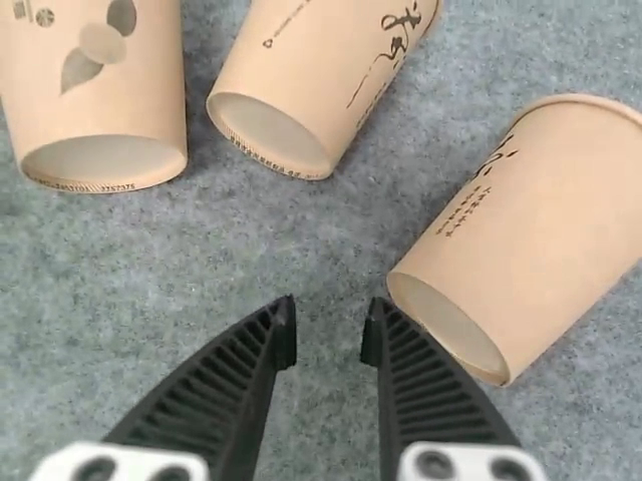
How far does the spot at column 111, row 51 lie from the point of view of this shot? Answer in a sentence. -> I'd estimate 135mm.
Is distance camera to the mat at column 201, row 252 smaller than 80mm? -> No
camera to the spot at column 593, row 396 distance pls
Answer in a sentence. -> The depth is 179mm.
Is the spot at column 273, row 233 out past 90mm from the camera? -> Yes
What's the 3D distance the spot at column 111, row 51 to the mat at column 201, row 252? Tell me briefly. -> About 74mm, straight-line.
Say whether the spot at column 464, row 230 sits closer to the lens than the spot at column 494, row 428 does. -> No
